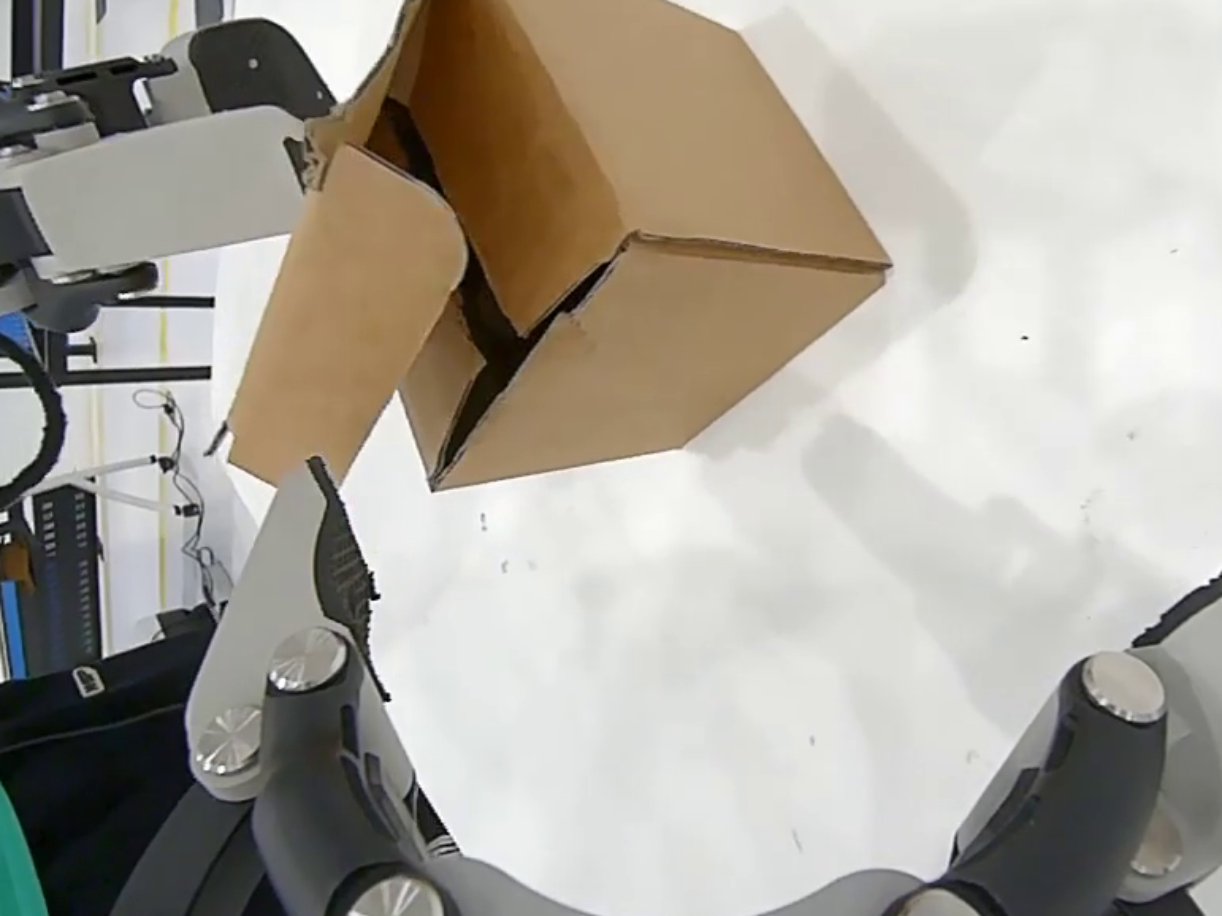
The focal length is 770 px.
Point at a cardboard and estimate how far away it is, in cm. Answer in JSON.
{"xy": [569, 227], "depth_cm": 12.7}
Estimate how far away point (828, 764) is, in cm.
20.1
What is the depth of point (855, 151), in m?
0.18
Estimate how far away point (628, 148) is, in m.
0.13
